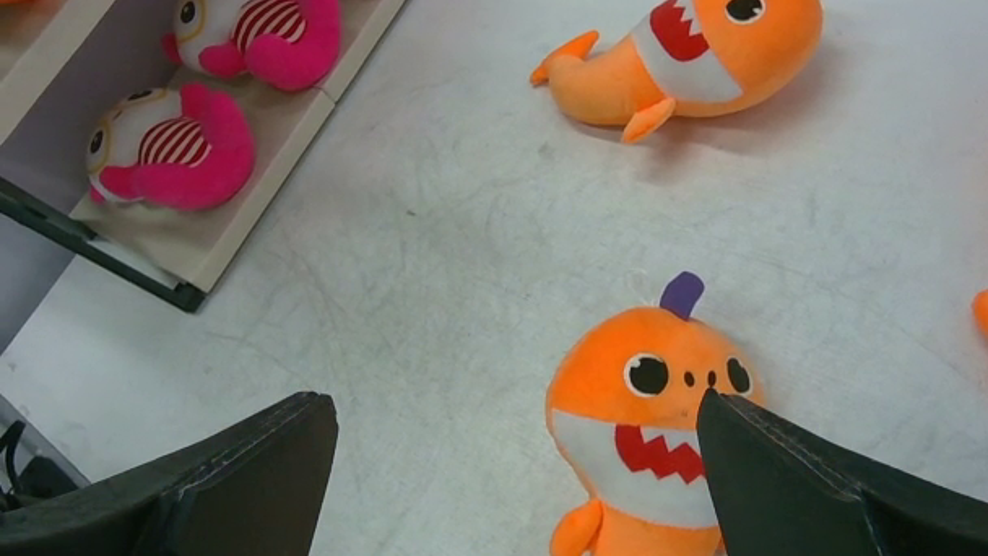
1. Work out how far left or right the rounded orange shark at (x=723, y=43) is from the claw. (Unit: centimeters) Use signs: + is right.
13.8
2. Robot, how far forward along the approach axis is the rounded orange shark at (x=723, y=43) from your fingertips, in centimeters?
32.2
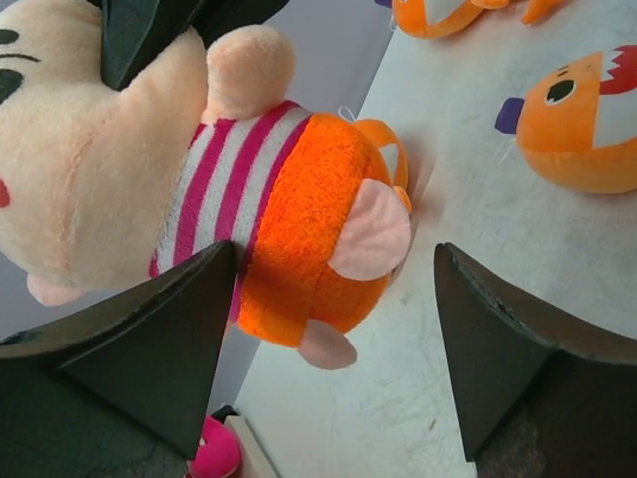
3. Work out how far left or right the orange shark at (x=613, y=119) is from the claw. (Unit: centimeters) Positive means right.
17.1
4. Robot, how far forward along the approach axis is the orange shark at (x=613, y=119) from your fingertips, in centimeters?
14.9
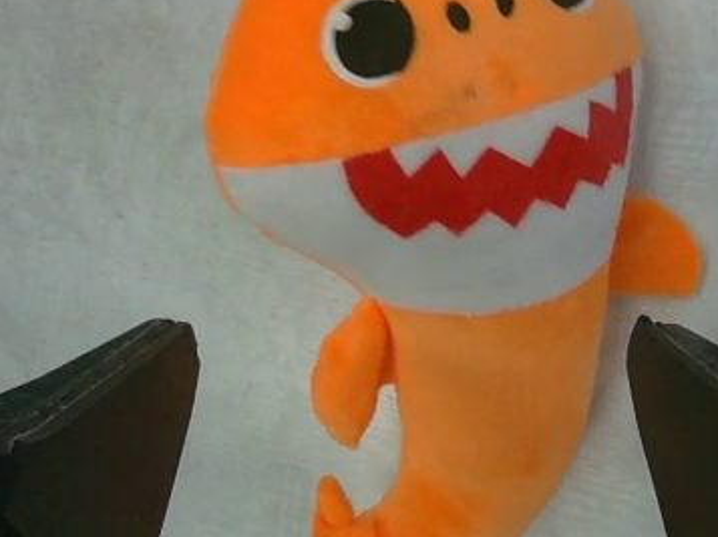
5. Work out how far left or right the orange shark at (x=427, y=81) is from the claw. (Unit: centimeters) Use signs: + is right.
0.7
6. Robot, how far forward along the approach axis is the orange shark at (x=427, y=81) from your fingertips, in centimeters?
7.0
